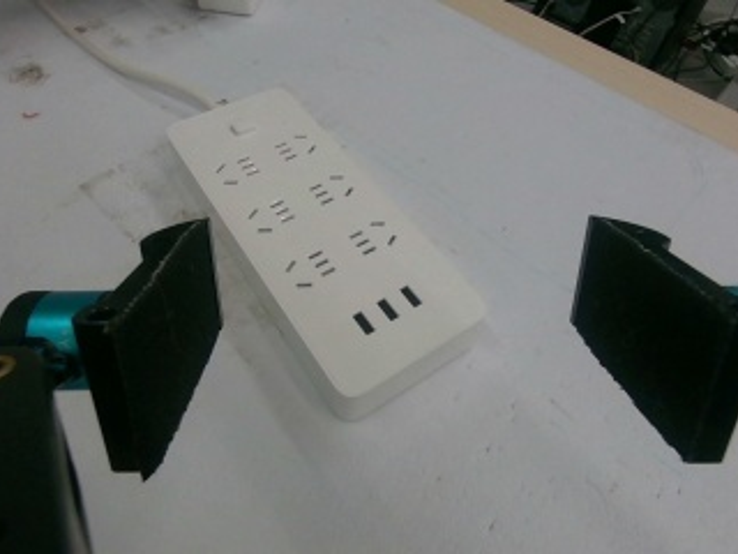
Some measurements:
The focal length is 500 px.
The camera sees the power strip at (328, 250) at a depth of 25 cm.
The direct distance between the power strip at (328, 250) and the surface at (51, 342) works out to 18 cm.
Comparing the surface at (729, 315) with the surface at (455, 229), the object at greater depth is the surface at (455, 229).
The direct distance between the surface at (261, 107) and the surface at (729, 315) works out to 30 cm.
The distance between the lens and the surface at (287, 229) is 26 cm.
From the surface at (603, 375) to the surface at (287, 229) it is 18 cm.
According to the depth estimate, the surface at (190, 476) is 21 cm from the camera.
